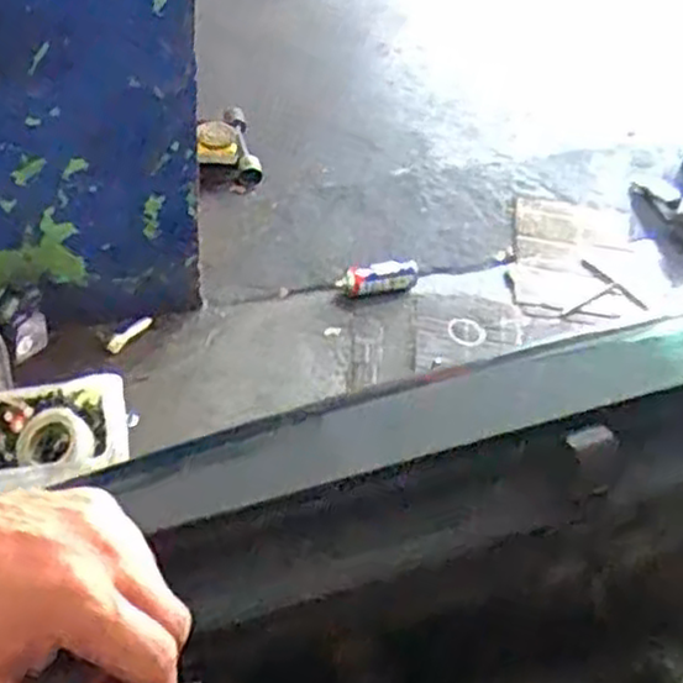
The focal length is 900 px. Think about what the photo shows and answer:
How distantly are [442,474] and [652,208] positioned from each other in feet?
6.689

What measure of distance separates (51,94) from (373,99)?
1.388 meters

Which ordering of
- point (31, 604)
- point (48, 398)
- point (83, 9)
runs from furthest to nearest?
point (48, 398) → point (83, 9) → point (31, 604)

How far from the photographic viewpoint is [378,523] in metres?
0.469

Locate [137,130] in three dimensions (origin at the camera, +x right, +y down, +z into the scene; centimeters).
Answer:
(-38.6, -40.1, 164.8)

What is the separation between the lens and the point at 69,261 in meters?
1.787

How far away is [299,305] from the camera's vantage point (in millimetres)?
2033

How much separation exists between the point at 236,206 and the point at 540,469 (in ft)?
5.941

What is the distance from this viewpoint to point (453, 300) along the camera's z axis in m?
2.193

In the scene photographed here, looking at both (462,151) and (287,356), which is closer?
(287,356)

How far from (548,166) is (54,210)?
1335 mm

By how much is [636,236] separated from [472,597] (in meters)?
1.844

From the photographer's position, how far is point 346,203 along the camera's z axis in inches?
90.17

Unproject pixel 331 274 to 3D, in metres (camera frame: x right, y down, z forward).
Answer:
(-0.024, -0.159, 2.118)

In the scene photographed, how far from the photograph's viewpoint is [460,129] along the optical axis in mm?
2499

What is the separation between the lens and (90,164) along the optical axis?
65.91 inches

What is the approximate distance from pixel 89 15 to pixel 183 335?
73.2 cm

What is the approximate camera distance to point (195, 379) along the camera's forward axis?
6.388ft

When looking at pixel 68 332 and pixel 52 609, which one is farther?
pixel 68 332

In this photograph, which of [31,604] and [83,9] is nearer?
[31,604]

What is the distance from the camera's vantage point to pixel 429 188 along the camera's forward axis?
7.723 feet

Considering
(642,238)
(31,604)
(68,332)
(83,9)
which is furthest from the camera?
(642,238)

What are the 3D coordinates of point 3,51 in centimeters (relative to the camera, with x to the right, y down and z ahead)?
(-57.6, -49.4, 144.3)
